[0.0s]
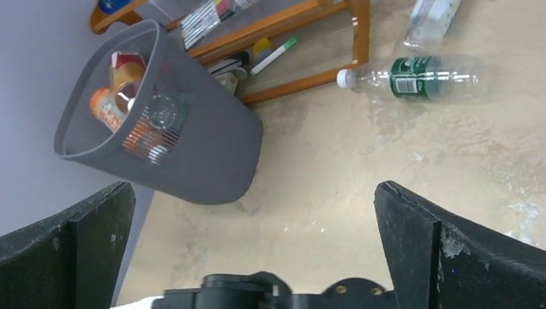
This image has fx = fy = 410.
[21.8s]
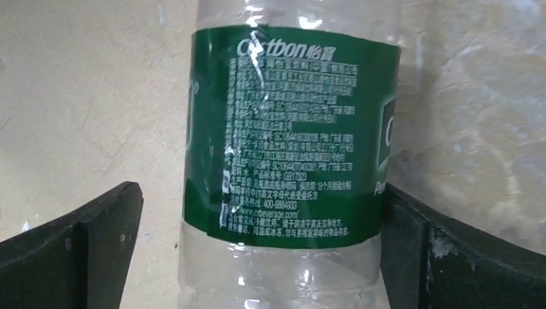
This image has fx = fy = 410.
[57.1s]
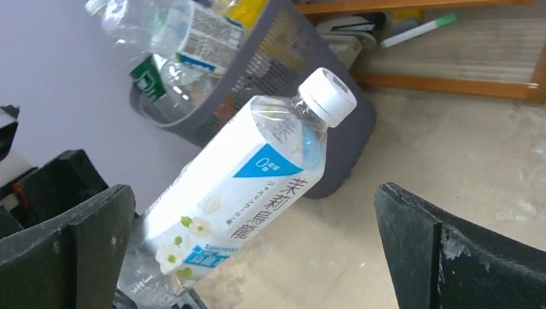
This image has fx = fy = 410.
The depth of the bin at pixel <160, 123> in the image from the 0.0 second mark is 61.5 cm.
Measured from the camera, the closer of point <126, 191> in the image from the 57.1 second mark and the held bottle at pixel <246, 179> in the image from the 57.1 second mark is point <126, 191> in the image from the 57.1 second mark.
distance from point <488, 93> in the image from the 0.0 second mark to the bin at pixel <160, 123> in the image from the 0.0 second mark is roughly 47.9 cm
